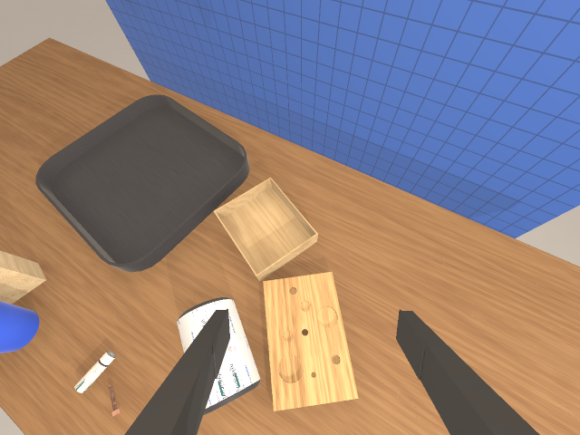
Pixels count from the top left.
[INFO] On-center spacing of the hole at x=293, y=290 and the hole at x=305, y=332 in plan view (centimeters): 6
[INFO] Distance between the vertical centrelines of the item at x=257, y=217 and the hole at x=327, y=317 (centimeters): 17
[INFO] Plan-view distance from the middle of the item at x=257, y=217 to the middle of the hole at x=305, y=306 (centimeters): 14
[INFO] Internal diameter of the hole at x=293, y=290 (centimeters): 1
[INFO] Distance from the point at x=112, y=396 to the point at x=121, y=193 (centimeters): 32
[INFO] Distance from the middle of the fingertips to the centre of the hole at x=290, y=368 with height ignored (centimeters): 4
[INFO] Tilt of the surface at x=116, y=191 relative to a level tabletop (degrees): 0
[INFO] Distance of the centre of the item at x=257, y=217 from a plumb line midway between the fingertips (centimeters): 18
